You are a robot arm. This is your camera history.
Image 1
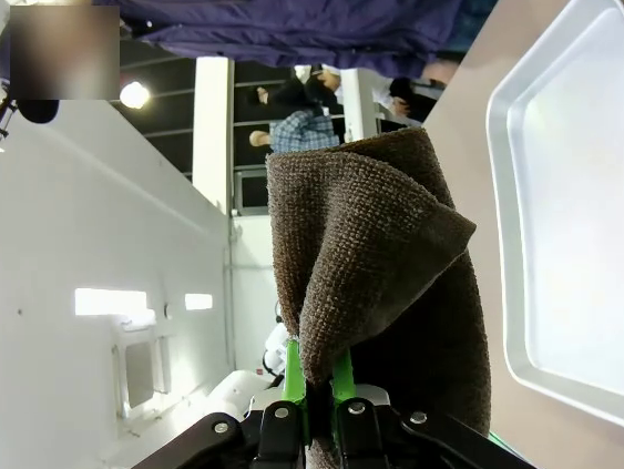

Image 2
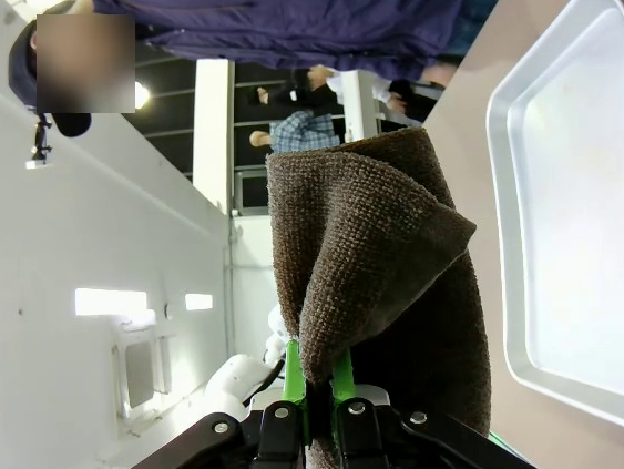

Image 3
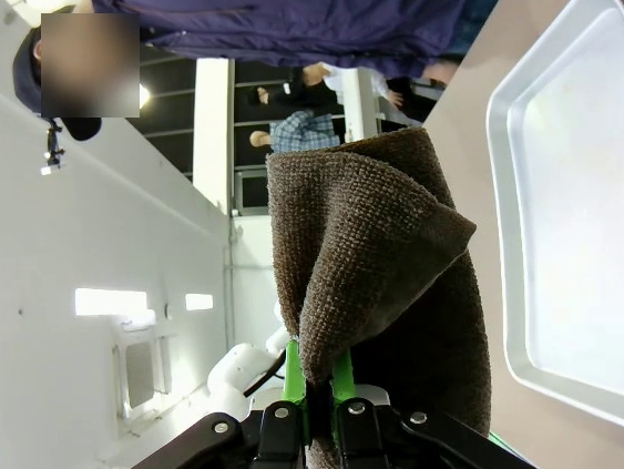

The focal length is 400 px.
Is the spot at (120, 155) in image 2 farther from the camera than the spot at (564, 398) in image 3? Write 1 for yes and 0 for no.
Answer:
1
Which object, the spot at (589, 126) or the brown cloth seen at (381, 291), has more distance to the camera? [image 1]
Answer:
The spot at (589, 126).
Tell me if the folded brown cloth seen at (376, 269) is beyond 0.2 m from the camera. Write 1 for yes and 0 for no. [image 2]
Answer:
0
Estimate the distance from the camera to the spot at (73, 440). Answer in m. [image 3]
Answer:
~1.910 m.
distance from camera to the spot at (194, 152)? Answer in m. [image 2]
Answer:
~5.709 m.
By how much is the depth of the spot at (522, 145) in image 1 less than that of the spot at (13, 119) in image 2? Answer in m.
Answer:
1.245 m.
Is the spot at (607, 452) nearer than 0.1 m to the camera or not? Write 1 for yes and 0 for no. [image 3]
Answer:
0
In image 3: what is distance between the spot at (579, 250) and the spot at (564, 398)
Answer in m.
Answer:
~0.147 m.
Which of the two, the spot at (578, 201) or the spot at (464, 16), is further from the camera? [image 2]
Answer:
The spot at (464, 16).
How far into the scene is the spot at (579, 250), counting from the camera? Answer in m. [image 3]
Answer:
~0.342 m.
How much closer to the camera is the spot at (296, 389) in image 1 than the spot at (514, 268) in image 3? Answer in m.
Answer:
0.346 m.
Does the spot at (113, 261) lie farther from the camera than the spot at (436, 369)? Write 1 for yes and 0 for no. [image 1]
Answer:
1
